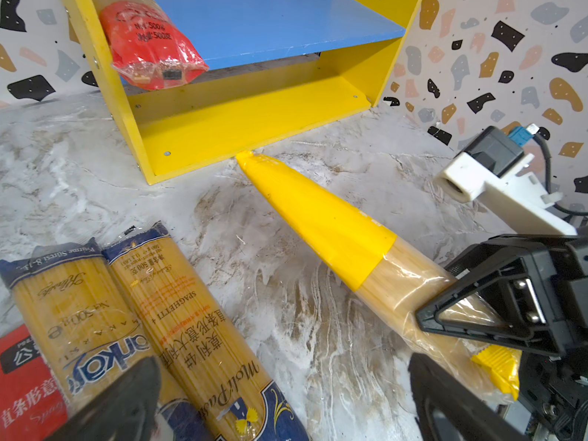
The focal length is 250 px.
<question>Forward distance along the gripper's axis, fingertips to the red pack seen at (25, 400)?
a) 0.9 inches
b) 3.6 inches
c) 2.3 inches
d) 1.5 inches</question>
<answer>c</answer>
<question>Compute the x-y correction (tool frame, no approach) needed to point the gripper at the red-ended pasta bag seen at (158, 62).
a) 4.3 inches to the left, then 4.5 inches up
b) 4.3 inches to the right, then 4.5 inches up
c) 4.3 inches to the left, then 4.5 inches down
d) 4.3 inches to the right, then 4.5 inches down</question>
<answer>a</answer>
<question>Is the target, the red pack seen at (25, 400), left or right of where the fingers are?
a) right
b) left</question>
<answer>b</answer>
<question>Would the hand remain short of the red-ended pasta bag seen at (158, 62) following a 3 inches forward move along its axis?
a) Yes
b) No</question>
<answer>a</answer>
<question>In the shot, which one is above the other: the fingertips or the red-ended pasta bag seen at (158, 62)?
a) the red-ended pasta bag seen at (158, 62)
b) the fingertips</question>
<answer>a</answer>
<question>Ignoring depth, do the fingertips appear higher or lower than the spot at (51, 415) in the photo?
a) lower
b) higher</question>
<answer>b</answer>
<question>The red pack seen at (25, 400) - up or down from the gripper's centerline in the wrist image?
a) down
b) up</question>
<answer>a</answer>
